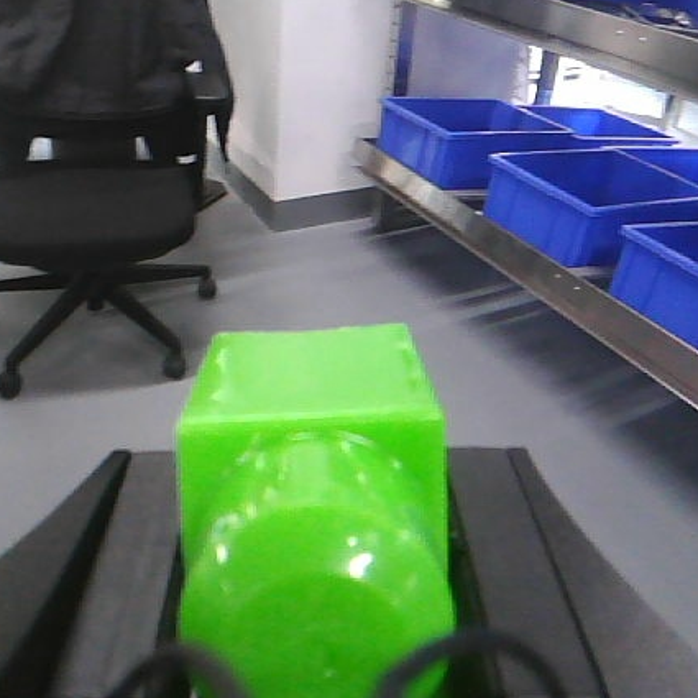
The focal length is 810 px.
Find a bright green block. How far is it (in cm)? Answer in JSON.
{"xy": [309, 490], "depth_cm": 8.7}
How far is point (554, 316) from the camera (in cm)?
226.2
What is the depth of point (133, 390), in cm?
187.0
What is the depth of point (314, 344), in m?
0.113
